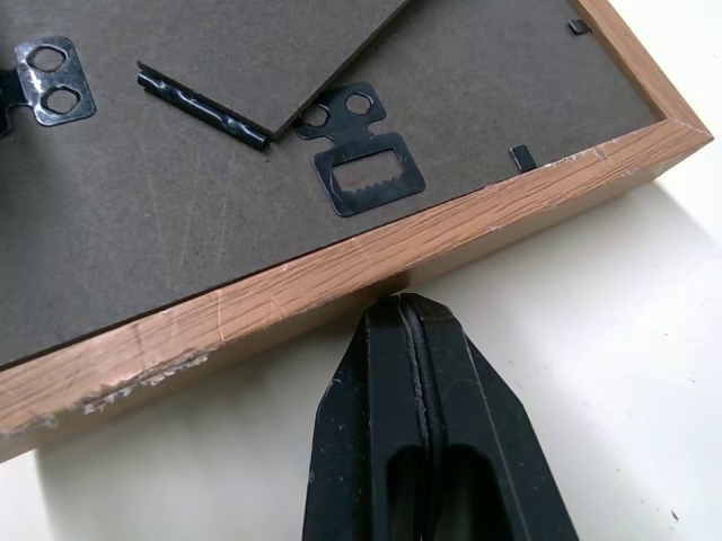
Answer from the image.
What's the front-to-back distance from point 355,405 to point 661,519, relative to the camera? I need it in cm.
Something like 3.0 centimetres.
How far back from the lens is point 525,212? I need it in cm.
I'd estimate 9.5 centimetres.
Point 355,405 to point 661,519, how far? I need it in cm.
~8.1 centimetres
distance camera point 376,117
I need it in cm.
Depth: 10.3 centimetres.
Range to point 289,365? I need it in cm.
The depth is 9.8 centimetres.
Measure point 289,365 to point 525,212, straight line. I need it in cm.
Approximately 6.1 centimetres.
How far away from the viewer does point 449,409 sit? I need it in cm.
Its depth is about 6.1 centimetres.
